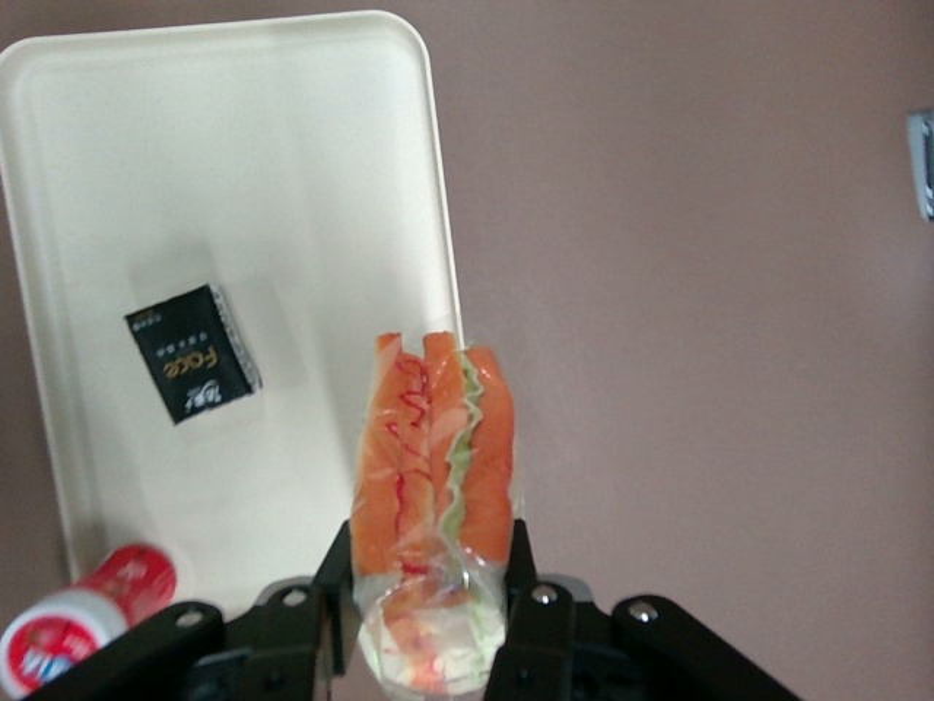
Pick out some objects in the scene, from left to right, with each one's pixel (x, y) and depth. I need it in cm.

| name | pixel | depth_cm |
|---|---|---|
| red and white bottle | [63, 628] | 28.5 |
| black tissue packet | [193, 352] | 33.5 |
| white tray | [292, 165] | 36.1 |

